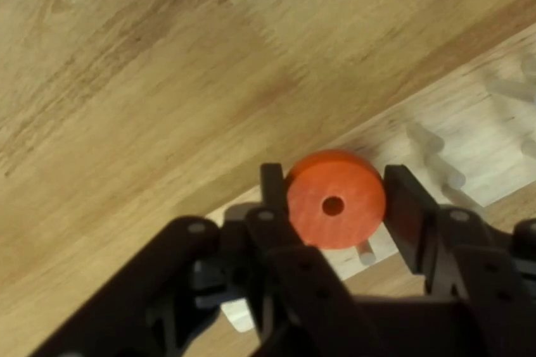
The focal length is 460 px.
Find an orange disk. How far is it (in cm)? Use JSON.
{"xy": [336, 192], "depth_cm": 15.9}
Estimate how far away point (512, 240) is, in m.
0.121
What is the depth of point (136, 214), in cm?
21.0
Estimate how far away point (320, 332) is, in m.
0.076
